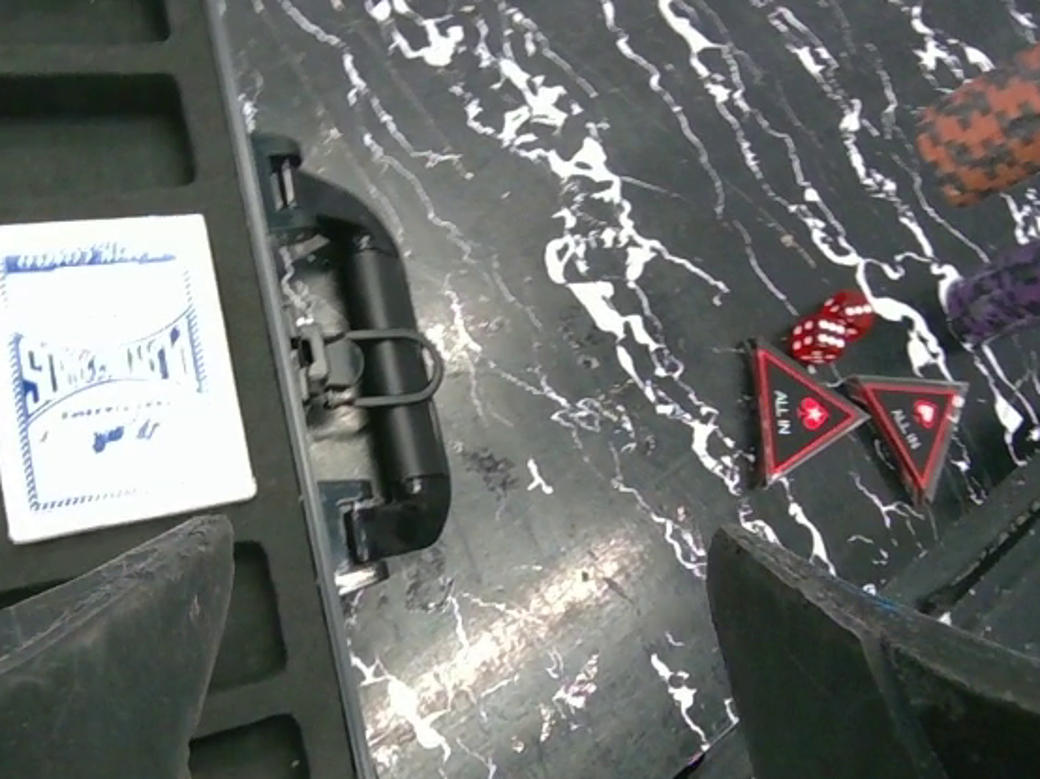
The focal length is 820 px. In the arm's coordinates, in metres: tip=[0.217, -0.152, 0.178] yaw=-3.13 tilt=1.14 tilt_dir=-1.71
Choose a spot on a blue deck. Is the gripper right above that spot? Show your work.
Blue deck: pixel (106, 376)
Spot straight below the gripper: (356, 577)
Offset right in the image ≈ -0.076 m
Offset up in the image ≈ 0.054 m
Image right, in the arm's axes = (cos(yaw), sin(yaw)) = (cos(-3.13), sin(-3.13)) = (-1.000, -0.012)
Image up, in the arm's axes = (-sin(yaw), cos(yaw)) = (0.012, -1.000)
Move = offset right · image right + offset up · image up = -0.076 · (-1.000, -0.012) + 0.054 · (0.012, -1.000) = (0.077, -0.053) m
New position = tip + move = (0.217, -0.152) + (0.077, -0.053) = (0.294, -0.205) m
Length of the move = √(0.077² + (-0.053)²) = 0.093 m
Lined up (within 0.02 m)? 0.093 ≥ 0.02, so no
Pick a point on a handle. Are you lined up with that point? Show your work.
Handle: pixel (383, 383)
Spot straight below the gripper: (356, 577)
Offset right in the image ≈ 0.012 m
Offset up in the image ≈ 0.071 m
Image right, in the arm's axes = (cos(yaw), sin(yaw)) = (cos(-3.13), sin(-3.13)) = (-1.000, -0.012)
Image up, in the arm's axes = (-sin(yaw), cos(yaw)) = (0.012, -1.000)
Move = offset right · image right + offset up · image up = 0.012 · (-1.000, -0.012) + 0.071 · (0.012, -1.000) = (-0.011, -0.071) m
New position = tip + move = (0.217, -0.152) + (-0.011, -0.071) = (0.206, -0.223) m
Length of the move = √((-0.011)² + (-0.071)²) = 0.072 m
Lined up (within 0.02 m)? 0.072 ≥ 0.02, so no
